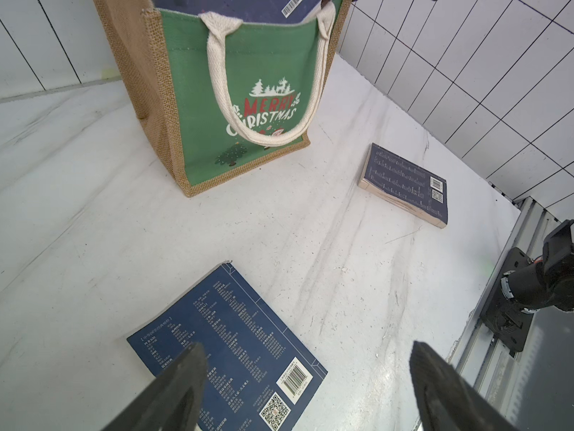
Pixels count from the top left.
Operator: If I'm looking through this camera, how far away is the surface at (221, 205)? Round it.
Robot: about 15 in
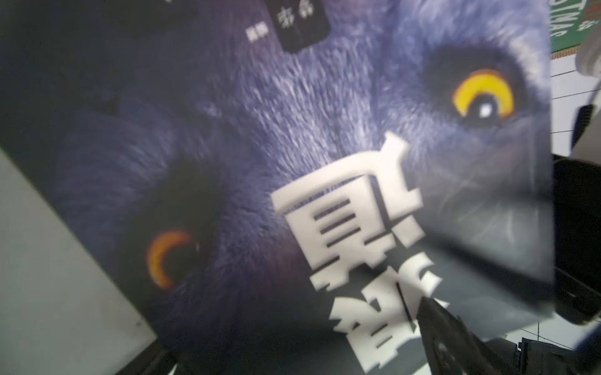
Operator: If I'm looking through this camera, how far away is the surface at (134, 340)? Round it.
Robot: about 3 in
